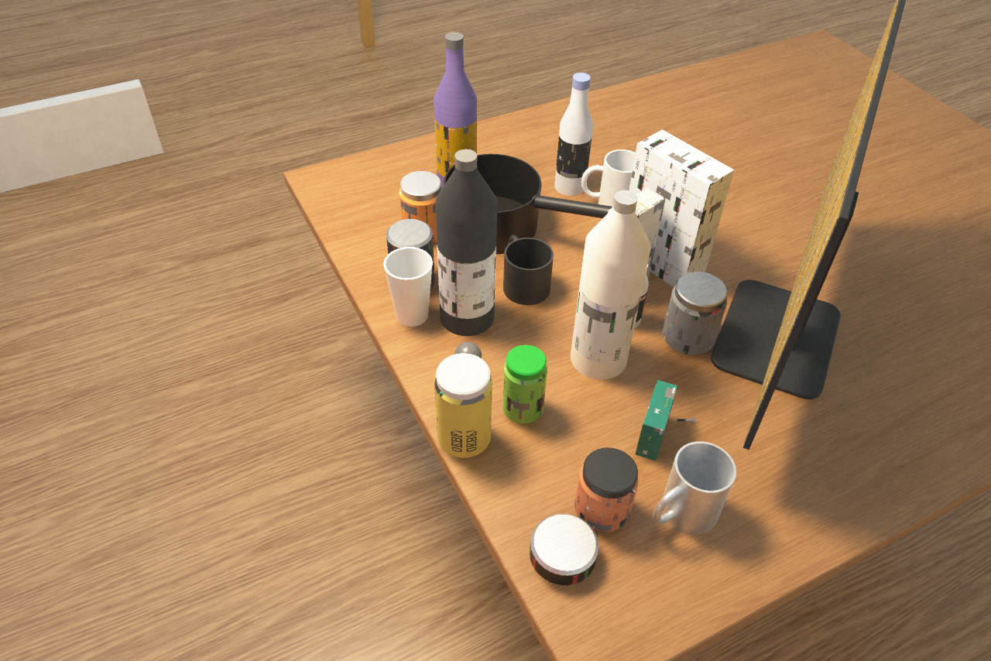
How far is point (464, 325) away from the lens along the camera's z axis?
1.273 meters

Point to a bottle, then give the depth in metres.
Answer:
(610, 290), 1.099 metres

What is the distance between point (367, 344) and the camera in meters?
2.245

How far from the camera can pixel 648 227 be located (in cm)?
127.4

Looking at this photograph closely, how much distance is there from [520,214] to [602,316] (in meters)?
0.317

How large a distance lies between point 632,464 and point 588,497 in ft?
0.225

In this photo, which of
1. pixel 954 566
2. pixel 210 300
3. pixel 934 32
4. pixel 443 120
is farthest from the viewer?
pixel 934 32

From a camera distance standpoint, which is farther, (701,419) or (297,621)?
(297,621)

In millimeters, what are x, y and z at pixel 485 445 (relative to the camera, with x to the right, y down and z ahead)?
(-15, 160, 1128)

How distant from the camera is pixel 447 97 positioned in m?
1.394

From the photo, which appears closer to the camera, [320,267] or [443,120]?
[443,120]

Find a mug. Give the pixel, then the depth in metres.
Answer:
(527, 280), 1.300 metres

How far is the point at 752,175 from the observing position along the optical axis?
5.257 ft

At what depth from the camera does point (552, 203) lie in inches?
54.00

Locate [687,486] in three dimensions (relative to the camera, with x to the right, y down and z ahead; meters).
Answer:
(0.234, 0.191, 0.992)

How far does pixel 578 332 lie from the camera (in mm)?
1195

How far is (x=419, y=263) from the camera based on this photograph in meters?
1.276

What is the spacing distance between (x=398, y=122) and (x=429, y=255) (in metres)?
1.888

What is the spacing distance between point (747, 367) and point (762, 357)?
3.3 centimetres
